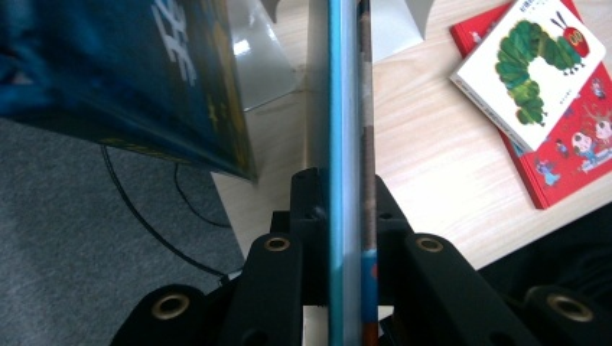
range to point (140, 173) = 914 mm
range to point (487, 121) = 378 mm
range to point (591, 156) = 385 mm
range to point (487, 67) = 358 mm
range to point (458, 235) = 357 mm
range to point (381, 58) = 363 mm
